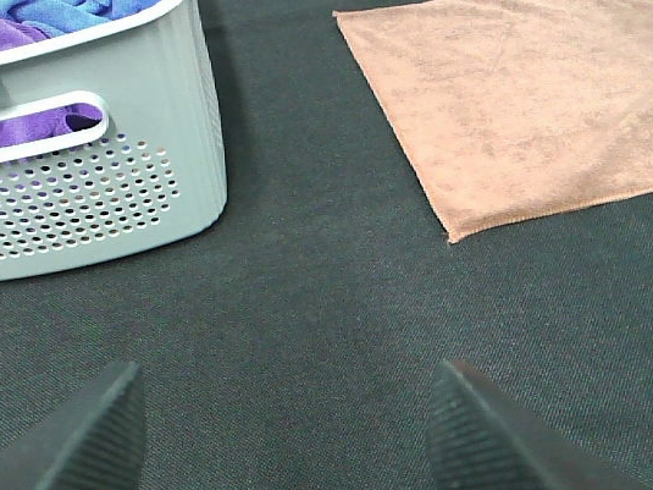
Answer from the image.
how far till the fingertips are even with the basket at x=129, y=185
~30.0 centimetres.

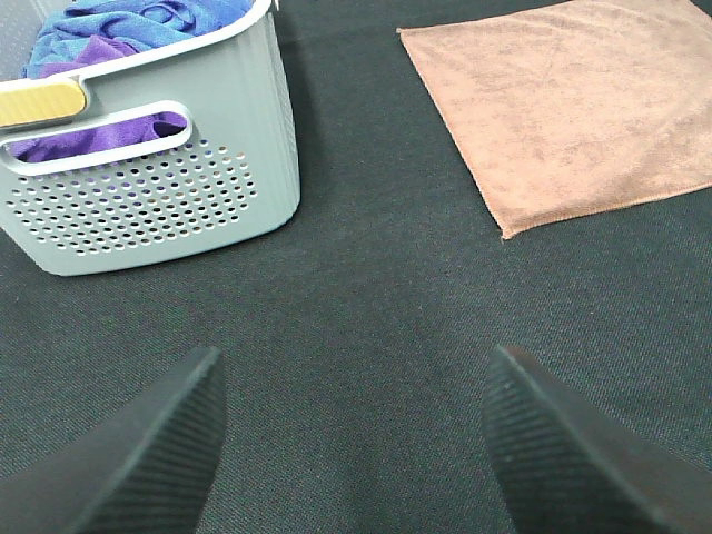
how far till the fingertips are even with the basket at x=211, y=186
~30.0 centimetres.

